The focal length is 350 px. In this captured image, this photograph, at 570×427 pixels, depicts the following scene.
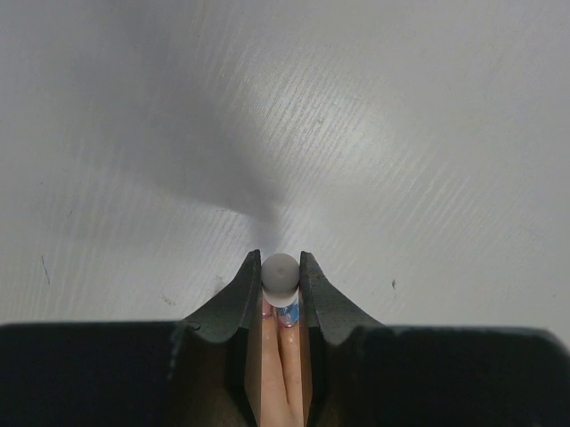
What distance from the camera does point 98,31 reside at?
11.9 cm

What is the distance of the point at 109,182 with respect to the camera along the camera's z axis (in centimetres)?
14.6

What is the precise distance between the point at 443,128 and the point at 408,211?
0.045 metres

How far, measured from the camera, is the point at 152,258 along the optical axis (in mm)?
169

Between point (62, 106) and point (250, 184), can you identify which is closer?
point (62, 106)

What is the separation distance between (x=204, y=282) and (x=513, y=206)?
17.6 cm

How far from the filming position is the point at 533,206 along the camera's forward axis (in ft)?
0.653

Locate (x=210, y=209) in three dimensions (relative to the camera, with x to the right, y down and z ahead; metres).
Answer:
(-0.035, -0.004, 0.162)

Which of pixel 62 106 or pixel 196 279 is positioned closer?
pixel 62 106

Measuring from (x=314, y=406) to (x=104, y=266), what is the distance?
136 millimetres

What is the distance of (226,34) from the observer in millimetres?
127

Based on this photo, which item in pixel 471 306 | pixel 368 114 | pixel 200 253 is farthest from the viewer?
pixel 471 306

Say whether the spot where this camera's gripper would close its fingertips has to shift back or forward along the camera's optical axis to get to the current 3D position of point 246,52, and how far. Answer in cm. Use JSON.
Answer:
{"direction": "back", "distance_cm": 1.9}

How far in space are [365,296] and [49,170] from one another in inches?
6.80

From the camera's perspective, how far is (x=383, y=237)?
0.622ft

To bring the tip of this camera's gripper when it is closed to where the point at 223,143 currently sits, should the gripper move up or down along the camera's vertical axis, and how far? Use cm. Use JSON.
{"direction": "up", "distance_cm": 4.9}

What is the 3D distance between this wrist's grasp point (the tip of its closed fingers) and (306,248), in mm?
36

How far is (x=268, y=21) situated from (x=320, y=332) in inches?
4.41

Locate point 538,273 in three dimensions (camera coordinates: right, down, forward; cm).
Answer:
(16.8, 3.6, 23.1)

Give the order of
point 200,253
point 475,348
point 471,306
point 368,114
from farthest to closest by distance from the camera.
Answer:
point 471,306 > point 200,253 > point 368,114 > point 475,348

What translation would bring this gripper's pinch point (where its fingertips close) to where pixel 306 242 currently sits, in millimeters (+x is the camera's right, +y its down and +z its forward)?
(12, -5, 32)

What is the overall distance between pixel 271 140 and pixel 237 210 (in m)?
0.037

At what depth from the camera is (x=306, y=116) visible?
148 mm

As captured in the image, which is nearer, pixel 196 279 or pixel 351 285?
pixel 196 279

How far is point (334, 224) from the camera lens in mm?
179

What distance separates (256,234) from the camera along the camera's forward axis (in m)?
0.173

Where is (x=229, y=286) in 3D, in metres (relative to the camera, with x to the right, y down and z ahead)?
(-0.017, 0.020, 0.104)
